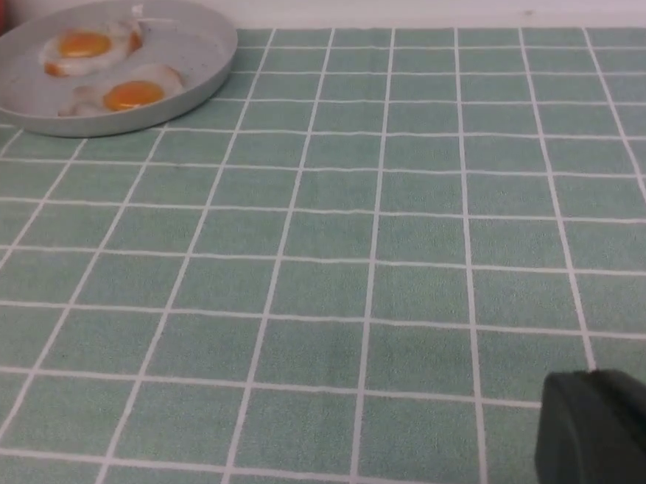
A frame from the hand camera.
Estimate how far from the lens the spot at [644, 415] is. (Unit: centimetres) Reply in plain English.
Looking through the camera, the spot at [644, 415] is about 9.3 cm away.
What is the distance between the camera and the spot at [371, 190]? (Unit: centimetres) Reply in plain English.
The distance between the lens and the spot at [371, 190] is 38.8 cm.
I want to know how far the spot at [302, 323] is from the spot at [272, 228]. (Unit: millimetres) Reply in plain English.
Taking depth into account, the spot at [302, 323] and the spot at [272, 228] are 73 mm apart.
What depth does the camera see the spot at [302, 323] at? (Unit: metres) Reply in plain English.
The distance from the camera to the spot at [302, 323] is 0.311 m.
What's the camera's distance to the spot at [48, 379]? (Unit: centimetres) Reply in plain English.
The camera is separated from the spot at [48, 379] by 29.4 cm.
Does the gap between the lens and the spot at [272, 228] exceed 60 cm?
No
